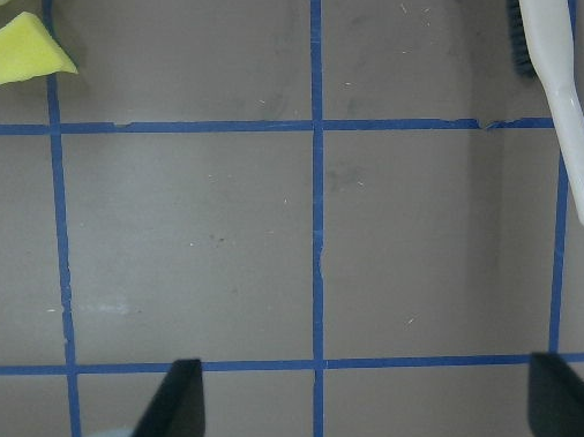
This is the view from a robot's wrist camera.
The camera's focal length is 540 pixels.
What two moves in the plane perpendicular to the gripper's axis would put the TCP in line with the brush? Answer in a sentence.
You'd go 0.169 m right and 0.144 m up.

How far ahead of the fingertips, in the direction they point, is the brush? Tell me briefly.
0.306 m in the pointing direction.

